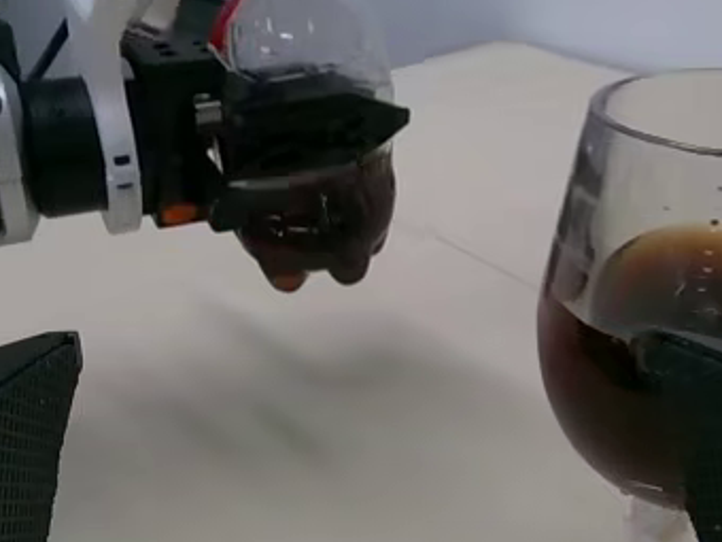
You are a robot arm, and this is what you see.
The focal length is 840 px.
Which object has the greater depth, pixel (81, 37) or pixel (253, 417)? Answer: Pixel (253, 417).
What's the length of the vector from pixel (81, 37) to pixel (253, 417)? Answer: About 6.6 in.
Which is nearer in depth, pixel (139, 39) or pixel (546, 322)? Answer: Pixel (546, 322) is in front.
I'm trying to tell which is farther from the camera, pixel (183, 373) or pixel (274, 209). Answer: The more distant is pixel (183, 373).
